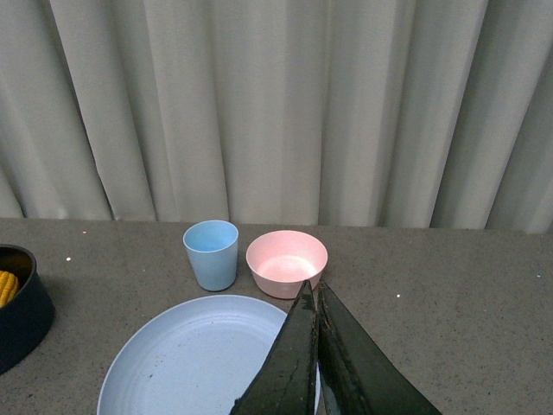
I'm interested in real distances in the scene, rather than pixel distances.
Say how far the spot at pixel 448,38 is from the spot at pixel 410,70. 68 millimetres
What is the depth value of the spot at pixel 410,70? 541 millimetres
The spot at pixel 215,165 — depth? 591 millimetres
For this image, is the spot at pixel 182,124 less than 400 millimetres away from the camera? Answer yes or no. no
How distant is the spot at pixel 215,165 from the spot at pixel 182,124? 88 millimetres
